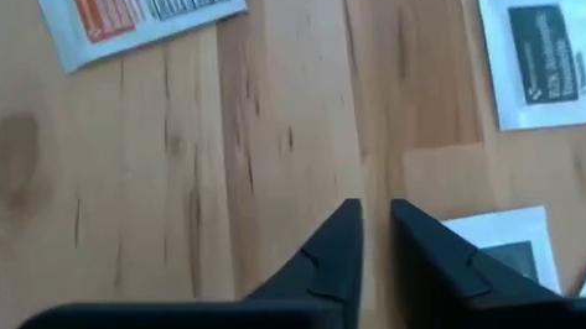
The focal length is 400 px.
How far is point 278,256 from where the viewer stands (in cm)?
12.9

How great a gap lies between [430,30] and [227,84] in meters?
0.074

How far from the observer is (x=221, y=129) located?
13.4 cm

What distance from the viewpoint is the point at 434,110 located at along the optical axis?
13.4 centimetres

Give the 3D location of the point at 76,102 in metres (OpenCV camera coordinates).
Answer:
(-0.069, -0.020, 0.136)

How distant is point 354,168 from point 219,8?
2.82 inches

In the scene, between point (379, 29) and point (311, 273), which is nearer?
point (311, 273)

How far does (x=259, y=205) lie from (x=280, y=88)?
0.040 meters

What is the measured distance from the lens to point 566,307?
0.111 ft

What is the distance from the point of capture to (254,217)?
131 millimetres

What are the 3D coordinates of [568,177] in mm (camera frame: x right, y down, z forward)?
(96, 5, 130)

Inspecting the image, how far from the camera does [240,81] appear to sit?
0.446ft

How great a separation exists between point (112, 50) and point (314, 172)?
7.8 centimetres

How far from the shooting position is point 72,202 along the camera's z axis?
132mm

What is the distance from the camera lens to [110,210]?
0.132 meters

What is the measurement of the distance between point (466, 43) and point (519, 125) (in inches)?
1.36

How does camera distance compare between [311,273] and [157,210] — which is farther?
[157,210]

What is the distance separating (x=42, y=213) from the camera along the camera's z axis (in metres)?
0.132

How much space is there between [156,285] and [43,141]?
0.058 m

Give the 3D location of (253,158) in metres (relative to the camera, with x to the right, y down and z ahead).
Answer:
(-0.012, -0.002, 0.133)

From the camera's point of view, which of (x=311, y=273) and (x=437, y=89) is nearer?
(x=311, y=273)
